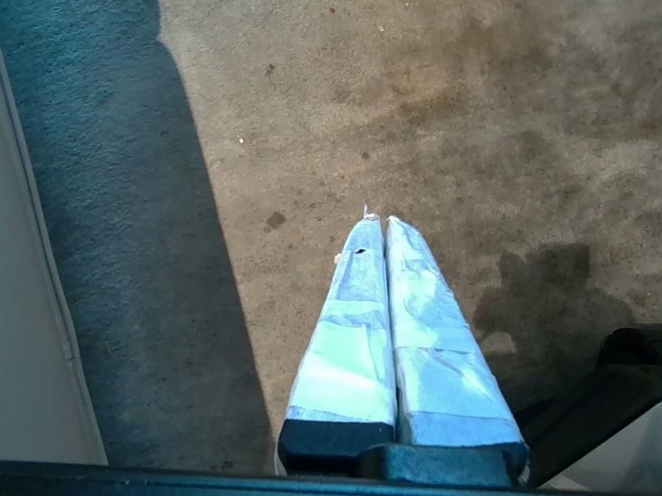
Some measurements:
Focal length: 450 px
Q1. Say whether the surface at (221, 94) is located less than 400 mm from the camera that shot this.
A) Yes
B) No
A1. B

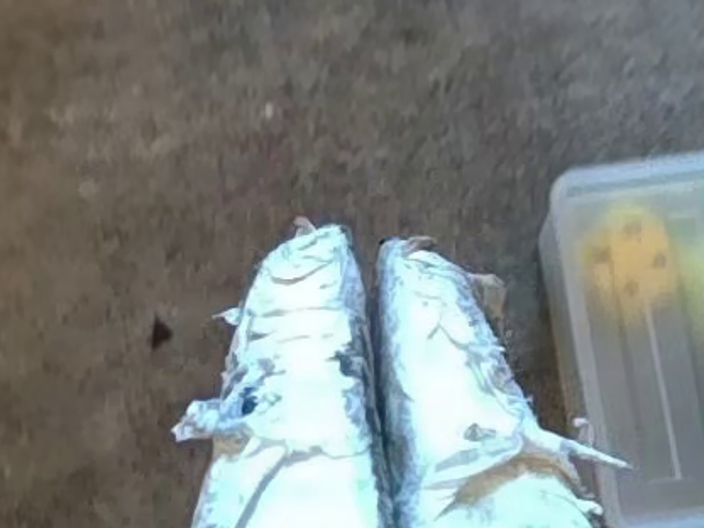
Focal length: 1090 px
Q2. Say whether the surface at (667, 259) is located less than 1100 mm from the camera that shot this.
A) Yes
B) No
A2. A

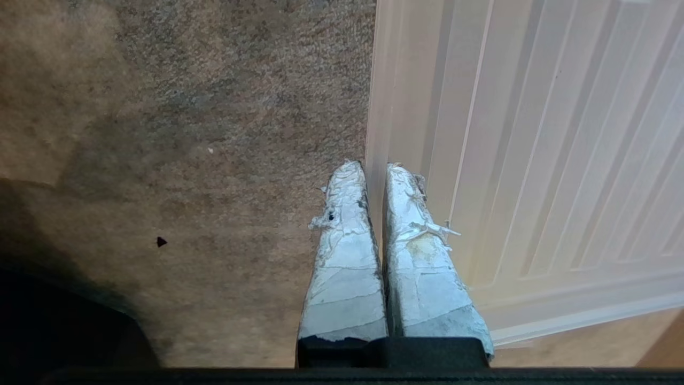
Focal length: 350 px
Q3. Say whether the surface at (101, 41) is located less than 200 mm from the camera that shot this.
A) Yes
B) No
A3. B

